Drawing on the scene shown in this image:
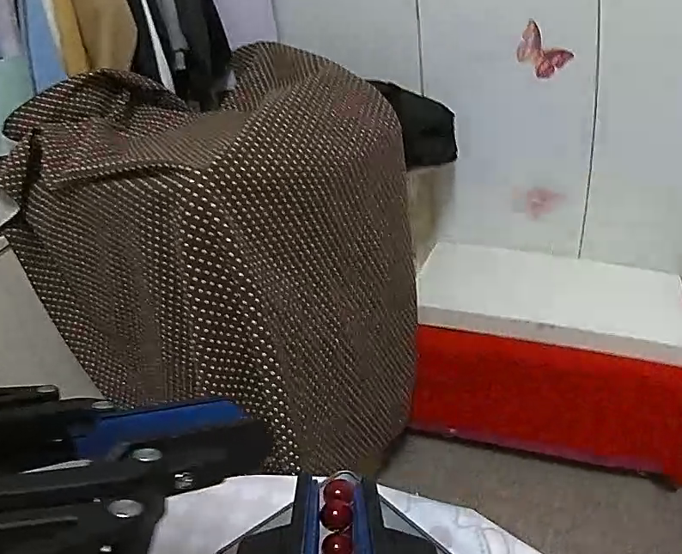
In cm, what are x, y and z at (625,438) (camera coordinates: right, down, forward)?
(62.0, 32.7, 99.0)

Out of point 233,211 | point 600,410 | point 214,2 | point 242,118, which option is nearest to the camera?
point 233,211

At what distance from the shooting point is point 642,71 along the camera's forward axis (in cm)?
94.6

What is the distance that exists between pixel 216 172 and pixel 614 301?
0.865 m

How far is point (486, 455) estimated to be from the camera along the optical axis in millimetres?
1192

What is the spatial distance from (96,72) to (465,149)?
0.822 m

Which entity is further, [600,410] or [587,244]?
[587,244]

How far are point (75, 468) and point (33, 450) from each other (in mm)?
46

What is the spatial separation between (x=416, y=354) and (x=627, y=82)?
0.760m

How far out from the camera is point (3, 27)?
0.793 metres

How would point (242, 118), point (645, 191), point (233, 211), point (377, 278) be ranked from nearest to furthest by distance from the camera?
1. point (233, 211)
2. point (242, 118)
3. point (377, 278)
4. point (645, 191)

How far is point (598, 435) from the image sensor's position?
3.330ft

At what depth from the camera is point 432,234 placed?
1.329 metres

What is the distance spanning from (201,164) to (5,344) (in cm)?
50.7

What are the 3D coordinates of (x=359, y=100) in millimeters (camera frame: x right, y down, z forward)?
(32, -301, 869)

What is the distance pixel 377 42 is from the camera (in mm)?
1160

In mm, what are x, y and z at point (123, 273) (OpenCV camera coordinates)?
(-317, -12, 733)

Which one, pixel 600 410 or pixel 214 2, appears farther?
pixel 214 2

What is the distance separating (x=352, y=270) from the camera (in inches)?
32.97

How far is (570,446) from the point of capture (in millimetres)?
1060

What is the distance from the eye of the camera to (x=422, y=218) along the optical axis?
126.5 cm

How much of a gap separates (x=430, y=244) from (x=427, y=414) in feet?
1.386

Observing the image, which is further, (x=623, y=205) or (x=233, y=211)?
(x=623, y=205)
